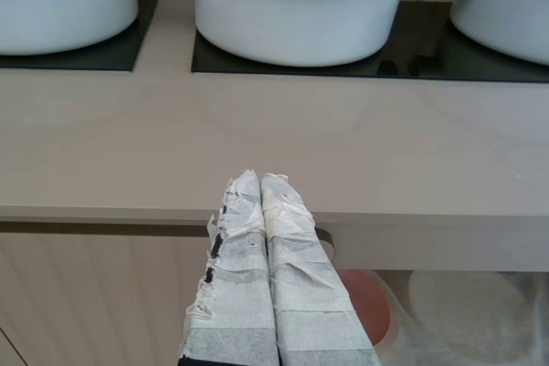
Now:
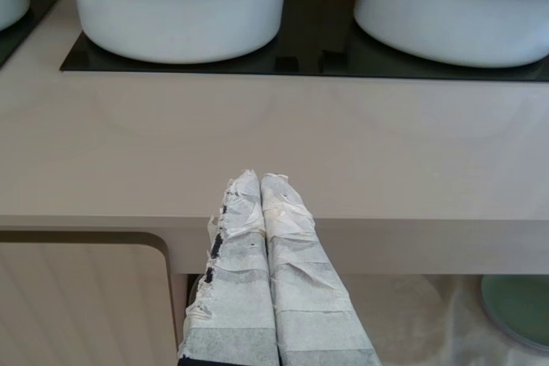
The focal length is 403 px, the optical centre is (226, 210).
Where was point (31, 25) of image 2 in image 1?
[141, 30]
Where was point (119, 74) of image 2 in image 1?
[247, 76]
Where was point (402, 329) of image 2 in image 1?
[489, 328]
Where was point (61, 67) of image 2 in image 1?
[192, 69]
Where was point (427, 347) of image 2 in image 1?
[516, 347]
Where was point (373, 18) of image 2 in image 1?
[476, 21]
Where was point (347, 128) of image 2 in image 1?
[482, 128]
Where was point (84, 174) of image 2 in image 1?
[252, 170]
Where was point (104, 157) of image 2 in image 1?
[265, 154]
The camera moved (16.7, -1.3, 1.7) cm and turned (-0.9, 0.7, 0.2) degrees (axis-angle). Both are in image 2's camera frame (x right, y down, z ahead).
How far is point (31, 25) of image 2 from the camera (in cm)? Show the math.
Same point in image 1: (141, 30)
Lens distortion: small
Corrected for the turn = (141, 30) rotated by (0.9, -0.7, -0.2) degrees = (135, 22)
Disparity in x = 135 - 31 = 104 px
Pixels from centre = 135 - 226 = -91 px
Depth = (focal length × move right - pixels from centre × move ahead) / disparity = (403 × 16.7 - (-91) × 1.7) / 104 = (6730.1 - (-154.7)) / 104 = 6884.8 / 104 = 66.2 cm
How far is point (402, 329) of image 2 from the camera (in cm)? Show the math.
Same point in image 1: (489, 328)
Lens distortion: small
Corrected for the turn = (489, 328) rotated by (0.9, -0.7, -0.2) degrees = (481, 319)
Disparity in x = 481 - 402 = 79 px
Pixels from centre = 481 - 226 = 255 px
Depth = (focal length × move right - pixels from centre × move ahead) / disparity = (403 × 16.7 - 255 × 1.7) / 79 = (6730.1 - 433.5) / 79 = 6296.6 / 79 = 79.7 cm
